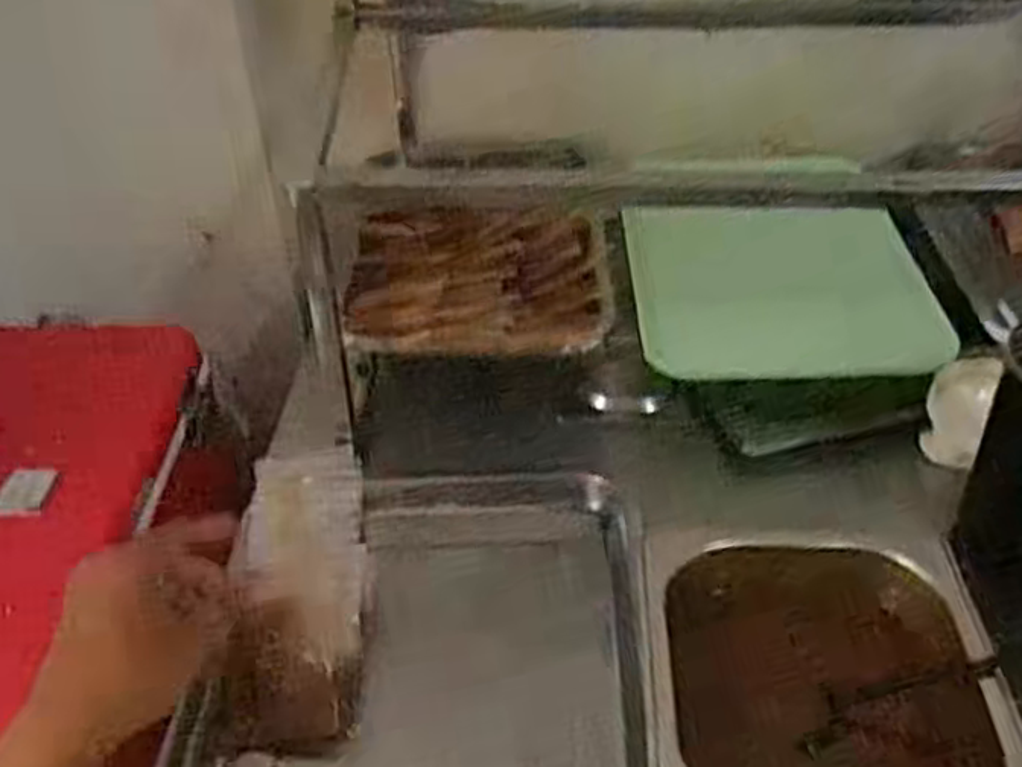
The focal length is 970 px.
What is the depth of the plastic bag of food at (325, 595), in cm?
59.0
